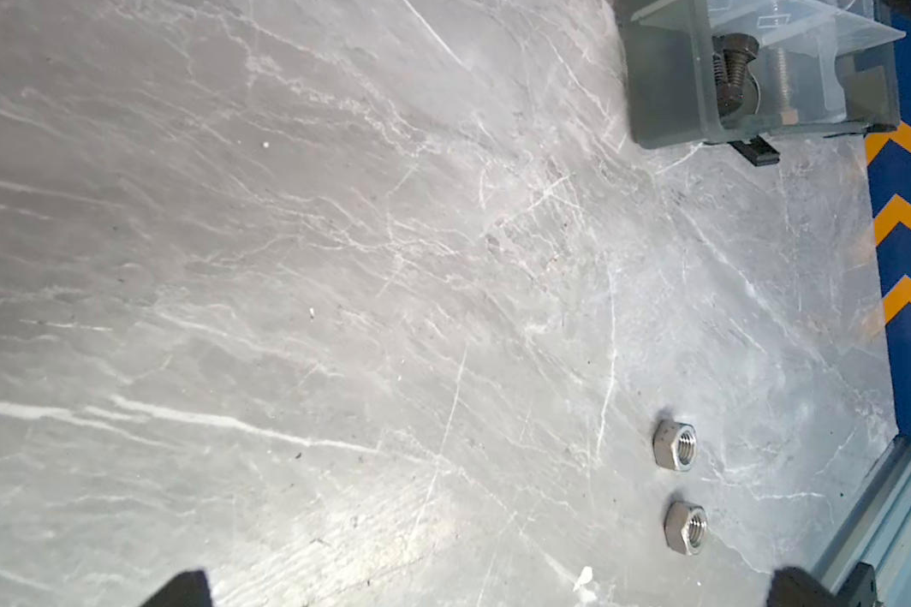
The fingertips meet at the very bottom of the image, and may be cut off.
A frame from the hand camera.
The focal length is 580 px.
**Question:** Which way must you shift to be aligned with the silver nut located at (x=675, y=437): left or right? Tell me briefly.
**Answer:** Right, I think.

**Question:** Distance of the silver nut located at (x=675, y=437) from the lens? Tell me briefly.
**Answer:** 309 mm.

